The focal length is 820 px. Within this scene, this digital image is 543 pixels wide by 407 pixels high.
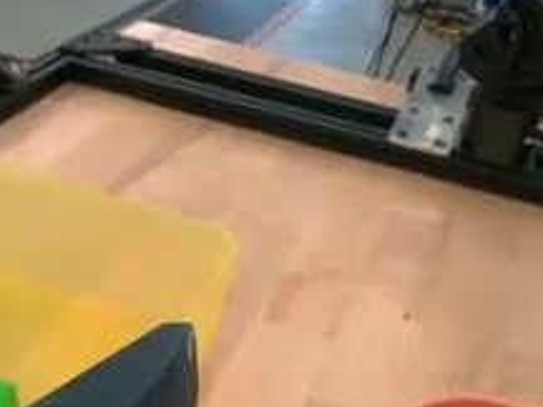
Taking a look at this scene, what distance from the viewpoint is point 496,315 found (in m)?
0.496

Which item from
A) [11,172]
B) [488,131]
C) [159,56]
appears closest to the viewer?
[11,172]

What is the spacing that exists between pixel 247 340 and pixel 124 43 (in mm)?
393

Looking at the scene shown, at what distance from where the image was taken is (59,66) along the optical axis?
0.690 meters

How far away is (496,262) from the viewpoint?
547 millimetres

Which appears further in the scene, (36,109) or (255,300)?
(36,109)

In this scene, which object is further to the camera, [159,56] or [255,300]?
[159,56]

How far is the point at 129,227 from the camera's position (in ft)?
1.418

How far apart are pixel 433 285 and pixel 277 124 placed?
0.216 meters

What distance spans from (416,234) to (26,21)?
9.621 feet

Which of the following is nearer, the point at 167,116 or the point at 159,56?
the point at 167,116

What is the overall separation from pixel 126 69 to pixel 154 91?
0.118 ft

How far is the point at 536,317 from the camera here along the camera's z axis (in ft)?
1.635

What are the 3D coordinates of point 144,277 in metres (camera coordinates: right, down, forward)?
(-0.068, 0.040, 0.440)

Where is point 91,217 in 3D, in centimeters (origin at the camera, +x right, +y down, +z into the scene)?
(-9.5, 0.8, 43.8)

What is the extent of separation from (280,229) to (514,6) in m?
0.236

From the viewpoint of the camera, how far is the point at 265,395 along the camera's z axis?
41.0cm

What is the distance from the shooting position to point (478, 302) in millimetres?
504

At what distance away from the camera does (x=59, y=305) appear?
45.0 centimetres

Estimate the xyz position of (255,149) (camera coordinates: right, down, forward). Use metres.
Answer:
(-0.012, -0.042, 0.645)

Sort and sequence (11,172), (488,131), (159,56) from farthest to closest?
(159,56), (488,131), (11,172)

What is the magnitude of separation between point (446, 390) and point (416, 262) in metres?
0.121

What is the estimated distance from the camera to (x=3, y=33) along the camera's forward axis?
3072 millimetres
